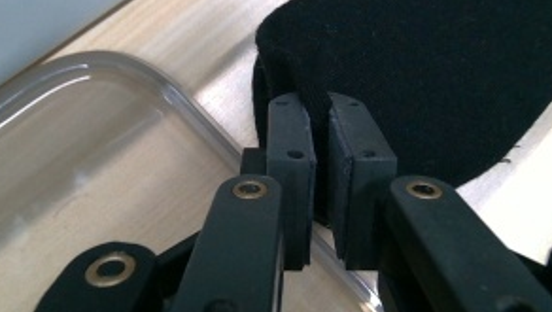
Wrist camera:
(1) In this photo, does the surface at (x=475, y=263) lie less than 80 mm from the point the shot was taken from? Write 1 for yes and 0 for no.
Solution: 1
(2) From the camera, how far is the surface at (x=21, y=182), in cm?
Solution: About 13.4 cm
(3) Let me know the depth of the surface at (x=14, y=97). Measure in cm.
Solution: About 13.9 cm
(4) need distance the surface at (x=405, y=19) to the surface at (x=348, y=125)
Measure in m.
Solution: About 0.075 m
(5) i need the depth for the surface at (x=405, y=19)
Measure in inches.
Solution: About 5.7 in
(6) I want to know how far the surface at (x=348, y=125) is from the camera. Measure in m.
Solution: About 0.091 m
